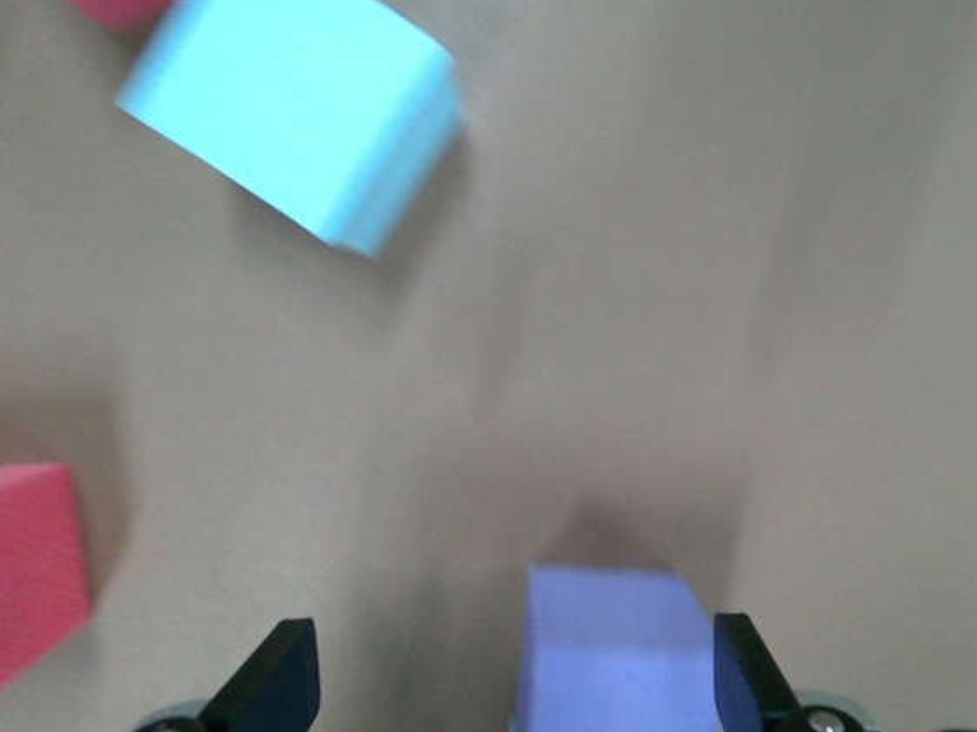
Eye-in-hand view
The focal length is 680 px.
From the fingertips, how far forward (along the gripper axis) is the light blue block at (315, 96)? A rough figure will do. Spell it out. twenty-four millimetres
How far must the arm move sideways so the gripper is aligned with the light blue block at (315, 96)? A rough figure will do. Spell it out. fifty-two millimetres to the left
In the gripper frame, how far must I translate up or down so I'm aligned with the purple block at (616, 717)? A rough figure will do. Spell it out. forty-four millimetres down
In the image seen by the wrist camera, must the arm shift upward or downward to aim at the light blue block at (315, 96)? up
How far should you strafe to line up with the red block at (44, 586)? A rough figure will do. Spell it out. one hundred fifty-six millimetres to the left
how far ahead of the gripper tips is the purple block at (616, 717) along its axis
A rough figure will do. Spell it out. thirty millimetres
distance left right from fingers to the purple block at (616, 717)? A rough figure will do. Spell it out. twenty-eight millimetres to the right
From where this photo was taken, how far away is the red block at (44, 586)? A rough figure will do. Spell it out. two hundred sixteen millimetres
